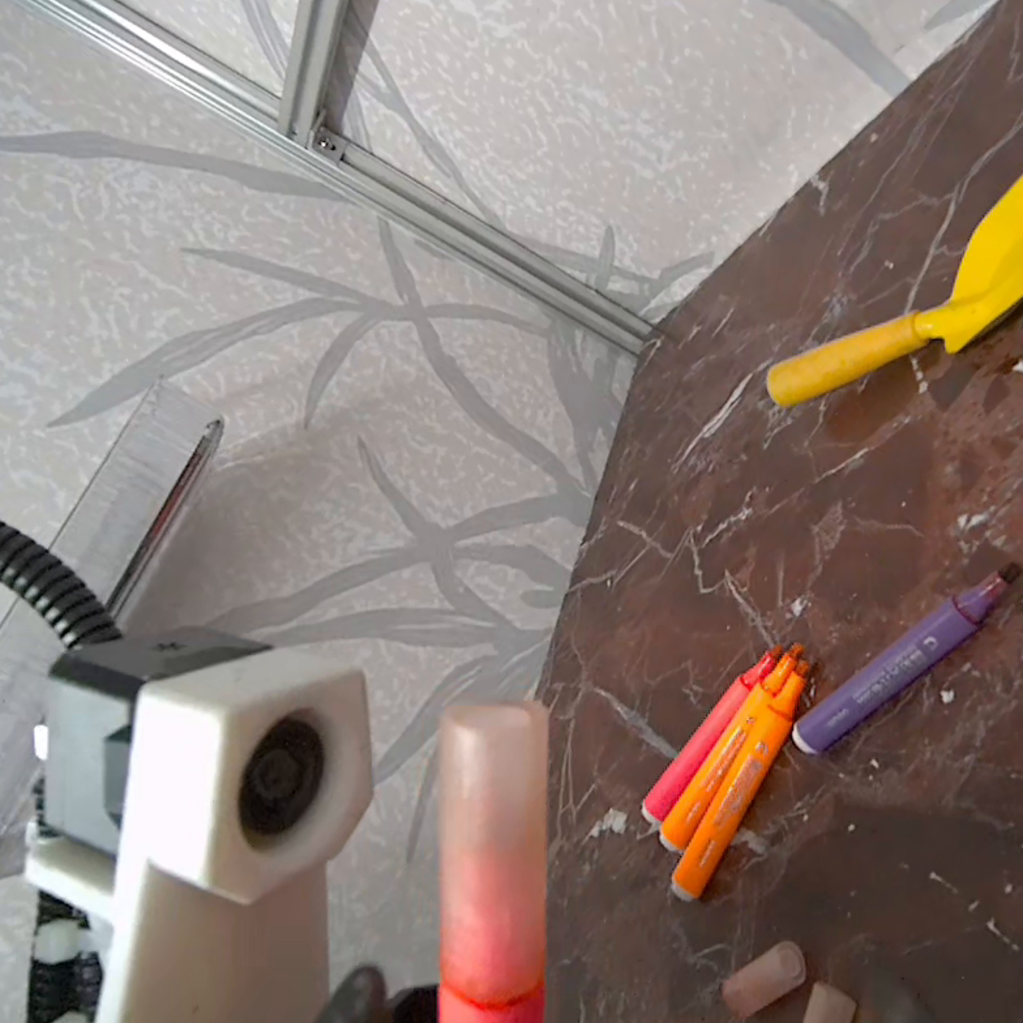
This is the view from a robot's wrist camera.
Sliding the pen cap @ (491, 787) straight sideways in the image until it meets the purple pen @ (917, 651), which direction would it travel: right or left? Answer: right
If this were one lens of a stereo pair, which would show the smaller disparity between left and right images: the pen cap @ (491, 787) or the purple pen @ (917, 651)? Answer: the purple pen
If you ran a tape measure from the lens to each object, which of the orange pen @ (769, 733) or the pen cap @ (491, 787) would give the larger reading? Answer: the orange pen
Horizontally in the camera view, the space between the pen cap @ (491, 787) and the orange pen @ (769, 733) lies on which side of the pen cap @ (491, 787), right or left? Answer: right
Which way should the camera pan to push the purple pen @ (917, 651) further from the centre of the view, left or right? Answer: left
